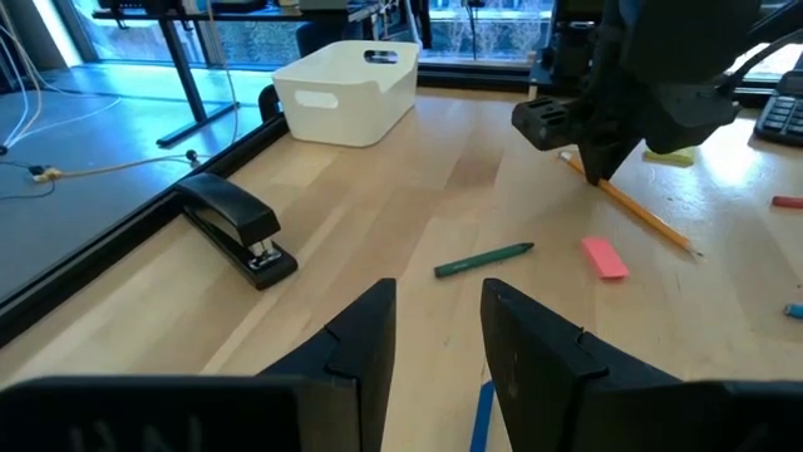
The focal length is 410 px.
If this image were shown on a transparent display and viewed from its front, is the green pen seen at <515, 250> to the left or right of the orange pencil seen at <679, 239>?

left

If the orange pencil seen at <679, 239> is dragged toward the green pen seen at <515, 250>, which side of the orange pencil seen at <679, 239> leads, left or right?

left

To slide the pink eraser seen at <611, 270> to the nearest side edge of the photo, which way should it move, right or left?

right

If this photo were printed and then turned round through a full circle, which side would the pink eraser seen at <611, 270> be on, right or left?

right

